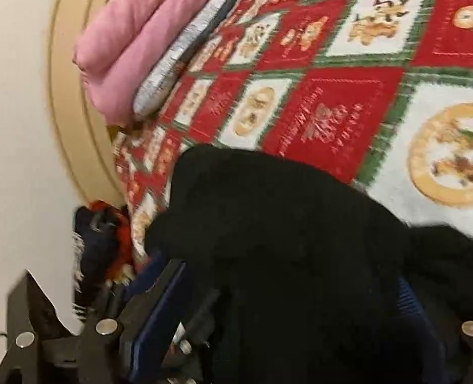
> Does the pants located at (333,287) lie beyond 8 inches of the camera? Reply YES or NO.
NO
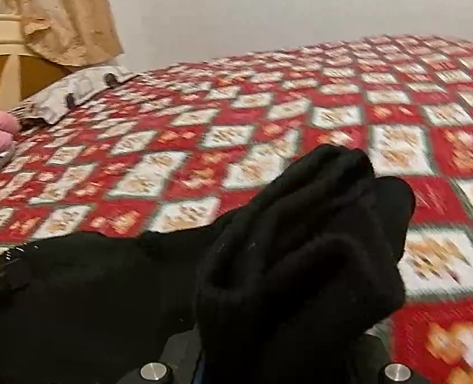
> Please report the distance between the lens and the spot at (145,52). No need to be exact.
87 inches
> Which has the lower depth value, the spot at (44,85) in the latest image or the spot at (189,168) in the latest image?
the spot at (189,168) in the latest image
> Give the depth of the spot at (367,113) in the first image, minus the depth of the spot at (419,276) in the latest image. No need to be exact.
-3 inches
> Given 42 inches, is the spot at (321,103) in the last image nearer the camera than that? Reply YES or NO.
YES
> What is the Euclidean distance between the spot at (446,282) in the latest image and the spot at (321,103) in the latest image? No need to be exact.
18 inches
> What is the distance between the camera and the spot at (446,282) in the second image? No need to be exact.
9 inches
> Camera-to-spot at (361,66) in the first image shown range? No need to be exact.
7 inches
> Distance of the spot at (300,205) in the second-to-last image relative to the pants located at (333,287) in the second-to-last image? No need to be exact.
2 inches
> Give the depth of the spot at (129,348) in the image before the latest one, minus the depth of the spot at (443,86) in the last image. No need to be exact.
-22 inches
